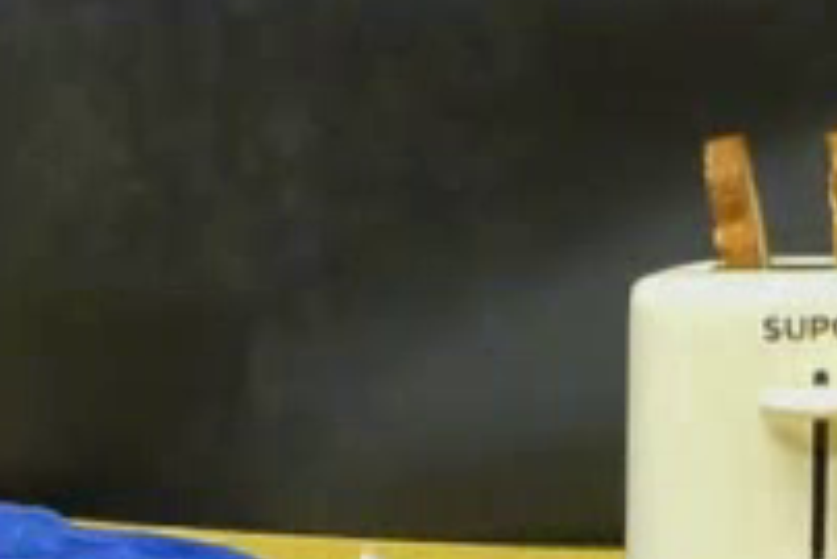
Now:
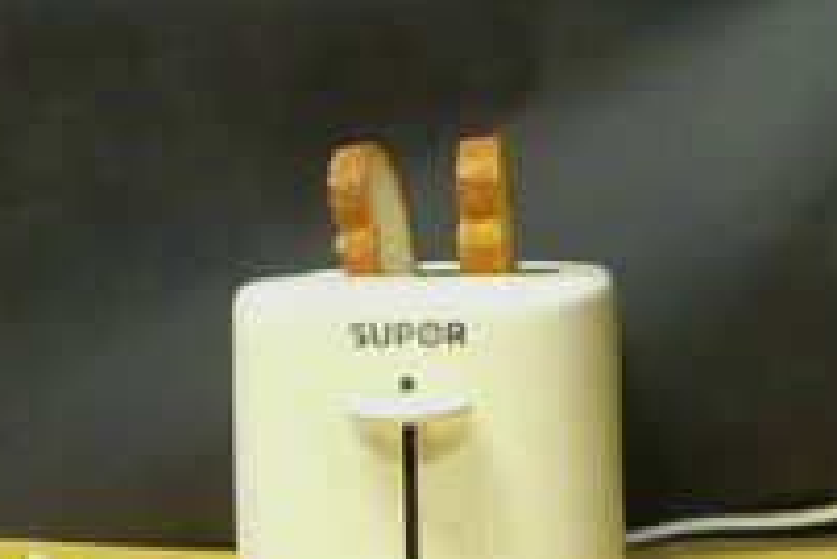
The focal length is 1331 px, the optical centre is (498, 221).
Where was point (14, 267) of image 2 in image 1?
[348, 262]
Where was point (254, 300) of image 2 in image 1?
[652, 294]
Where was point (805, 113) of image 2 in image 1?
out of view
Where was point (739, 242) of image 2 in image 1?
out of view
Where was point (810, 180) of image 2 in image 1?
out of view
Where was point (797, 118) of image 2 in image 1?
out of view
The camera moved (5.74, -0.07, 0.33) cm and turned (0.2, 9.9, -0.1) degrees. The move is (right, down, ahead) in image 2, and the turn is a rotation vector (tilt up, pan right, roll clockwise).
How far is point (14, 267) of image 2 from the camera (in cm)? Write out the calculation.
Same point in image 1: (348, 262)
Lens distortion: too large to triangulate
Depth by eye ≈ 67.5 cm
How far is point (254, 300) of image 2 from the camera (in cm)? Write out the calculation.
Same point in image 1: (652, 294)
Lens distortion: too large to triangulate
Depth by eye ≈ 43.5 cm
